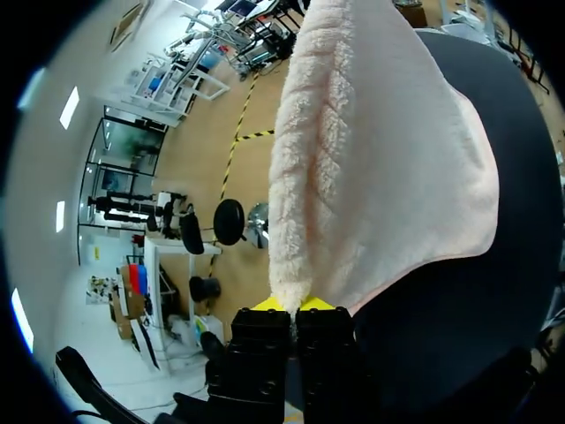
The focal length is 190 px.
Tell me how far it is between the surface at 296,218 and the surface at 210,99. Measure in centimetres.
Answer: roughly 308.6 centimetres
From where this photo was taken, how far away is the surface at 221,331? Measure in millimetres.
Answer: roughly 1579 millimetres
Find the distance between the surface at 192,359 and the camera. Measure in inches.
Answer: roughly 59.9 inches
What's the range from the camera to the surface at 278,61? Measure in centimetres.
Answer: roughly 156.5 centimetres
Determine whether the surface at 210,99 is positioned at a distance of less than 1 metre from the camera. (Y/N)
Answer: N
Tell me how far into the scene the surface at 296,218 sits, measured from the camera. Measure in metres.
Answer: roughly 0.100 metres
